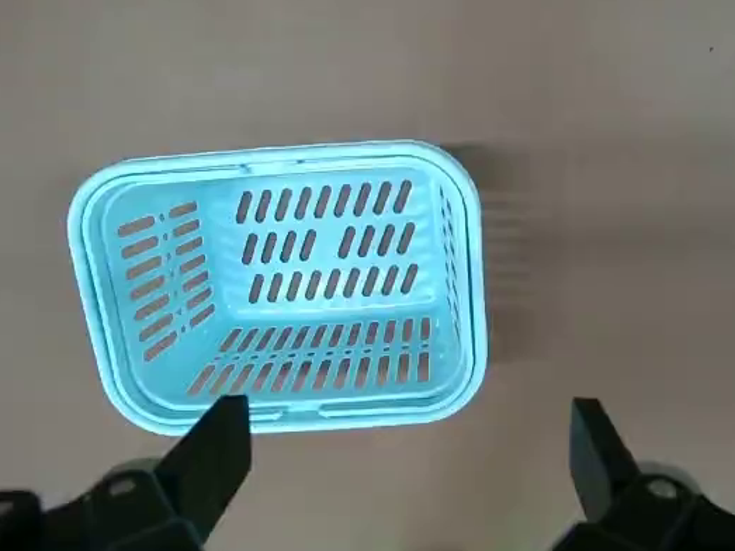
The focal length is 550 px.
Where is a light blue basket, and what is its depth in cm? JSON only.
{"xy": [304, 279], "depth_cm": 61.8}
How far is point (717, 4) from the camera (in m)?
0.553
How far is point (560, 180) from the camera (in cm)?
59.4
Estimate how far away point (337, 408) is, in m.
0.464
